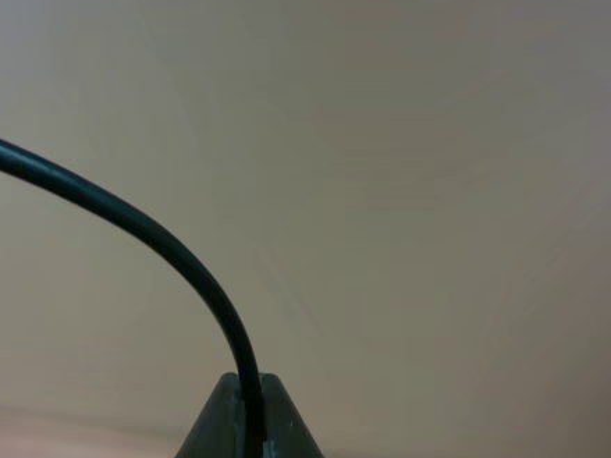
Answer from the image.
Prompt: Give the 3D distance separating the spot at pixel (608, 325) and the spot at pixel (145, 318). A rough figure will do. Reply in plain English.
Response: The distance is about 49 centimeters.

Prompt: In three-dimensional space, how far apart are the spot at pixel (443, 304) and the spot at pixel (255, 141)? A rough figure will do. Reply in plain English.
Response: Approximately 24 centimeters.

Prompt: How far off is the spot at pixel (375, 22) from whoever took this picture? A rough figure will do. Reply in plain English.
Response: 35 centimeters.

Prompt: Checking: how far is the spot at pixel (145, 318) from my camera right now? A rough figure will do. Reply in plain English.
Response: 55 centimeters, roughly.

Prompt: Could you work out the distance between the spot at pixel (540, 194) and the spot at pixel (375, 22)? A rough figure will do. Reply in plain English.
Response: It comes to 20 centimeters.

